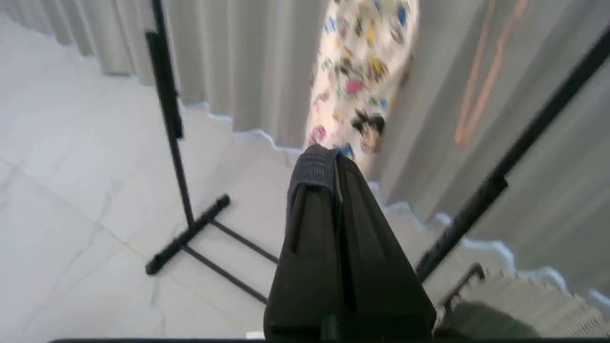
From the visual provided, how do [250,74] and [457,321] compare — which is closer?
[457,321]

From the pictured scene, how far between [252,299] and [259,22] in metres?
1.03

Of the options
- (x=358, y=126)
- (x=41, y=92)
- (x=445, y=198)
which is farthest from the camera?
(x=41, y=92)

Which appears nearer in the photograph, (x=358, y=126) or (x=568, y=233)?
(x=358, y=126)

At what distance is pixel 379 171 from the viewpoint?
134.5 cm

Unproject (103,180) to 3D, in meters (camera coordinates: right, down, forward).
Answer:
(-0.811, 0.043, 1.262)

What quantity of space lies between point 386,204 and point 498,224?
427 millimetres

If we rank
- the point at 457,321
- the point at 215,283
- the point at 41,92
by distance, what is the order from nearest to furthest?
the point at 457,321 < the point at 215,283 < the point at 41,92

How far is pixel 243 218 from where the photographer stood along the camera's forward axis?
3.992 ft

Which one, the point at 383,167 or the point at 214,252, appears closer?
the point at 214,252

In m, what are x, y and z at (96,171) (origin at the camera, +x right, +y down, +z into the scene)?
(-0.860, 0.004, 1.294)

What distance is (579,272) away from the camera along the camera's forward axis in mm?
1103

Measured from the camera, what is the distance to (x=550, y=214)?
1.05 metres

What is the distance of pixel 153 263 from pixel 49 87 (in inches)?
52.19

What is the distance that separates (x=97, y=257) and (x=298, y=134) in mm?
932

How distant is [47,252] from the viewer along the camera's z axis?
1023mm

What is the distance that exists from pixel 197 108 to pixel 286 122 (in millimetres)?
565

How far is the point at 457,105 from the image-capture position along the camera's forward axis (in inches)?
39.67

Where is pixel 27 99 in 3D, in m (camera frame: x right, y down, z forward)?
(-1.392, -0.360, 1.558)

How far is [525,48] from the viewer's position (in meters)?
0.82

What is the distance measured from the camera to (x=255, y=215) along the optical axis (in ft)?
4.04

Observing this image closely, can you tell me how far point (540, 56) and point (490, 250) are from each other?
2.554 ft

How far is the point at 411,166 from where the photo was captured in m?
1.18
